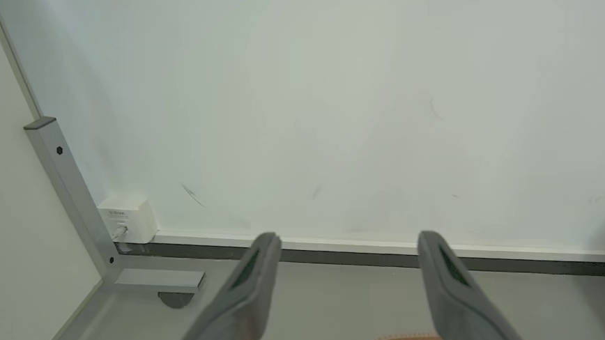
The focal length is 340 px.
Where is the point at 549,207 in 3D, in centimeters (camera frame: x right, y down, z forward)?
(50.9, 7.3, 63.9)

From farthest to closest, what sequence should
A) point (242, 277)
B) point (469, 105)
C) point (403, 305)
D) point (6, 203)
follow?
1. point (403, 305)
2. point (469, 105)
3. point (6, 203)
4. point (242, 277)

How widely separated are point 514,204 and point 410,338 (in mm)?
396

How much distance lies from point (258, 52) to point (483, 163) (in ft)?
1.485

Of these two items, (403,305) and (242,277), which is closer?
(242,277)

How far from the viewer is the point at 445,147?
62.0 cm

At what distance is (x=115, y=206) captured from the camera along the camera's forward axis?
0.748m

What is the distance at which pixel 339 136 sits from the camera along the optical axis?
0.642 m

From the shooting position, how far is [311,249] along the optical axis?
76.5 centimetres

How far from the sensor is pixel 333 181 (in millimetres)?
687

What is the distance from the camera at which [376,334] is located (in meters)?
0.606

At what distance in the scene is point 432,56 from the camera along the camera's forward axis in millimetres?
555

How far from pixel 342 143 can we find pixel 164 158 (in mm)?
360

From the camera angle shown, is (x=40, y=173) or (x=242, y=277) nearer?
(x=242, y=277)

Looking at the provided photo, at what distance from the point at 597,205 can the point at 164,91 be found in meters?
0.874

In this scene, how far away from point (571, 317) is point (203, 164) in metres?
0.815

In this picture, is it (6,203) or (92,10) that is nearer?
(6,203)

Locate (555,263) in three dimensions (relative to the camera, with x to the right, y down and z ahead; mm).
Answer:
(577, 208, 691)

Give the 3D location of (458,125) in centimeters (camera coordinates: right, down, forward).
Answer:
(28.2, -8.1, 59.8)

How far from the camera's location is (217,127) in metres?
0.672

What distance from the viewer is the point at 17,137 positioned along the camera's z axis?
52.4 cm

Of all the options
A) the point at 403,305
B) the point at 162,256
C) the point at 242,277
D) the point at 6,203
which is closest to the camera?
the point at 242,277

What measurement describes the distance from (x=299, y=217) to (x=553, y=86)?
0.532 m
